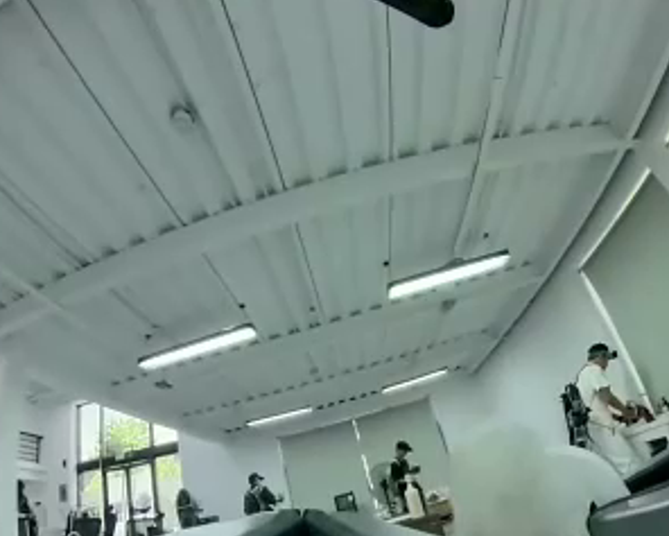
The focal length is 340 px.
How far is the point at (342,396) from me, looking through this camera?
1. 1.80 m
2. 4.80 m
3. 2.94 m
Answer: 2.
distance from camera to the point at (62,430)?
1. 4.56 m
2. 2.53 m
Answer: 1.
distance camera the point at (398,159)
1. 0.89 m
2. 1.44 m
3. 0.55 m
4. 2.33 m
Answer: 4.
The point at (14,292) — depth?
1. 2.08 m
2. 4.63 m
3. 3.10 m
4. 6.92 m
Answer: 1.
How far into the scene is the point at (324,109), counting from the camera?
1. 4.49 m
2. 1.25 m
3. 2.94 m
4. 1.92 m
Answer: 4.
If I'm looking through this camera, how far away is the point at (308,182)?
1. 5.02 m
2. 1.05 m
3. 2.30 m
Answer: 3.
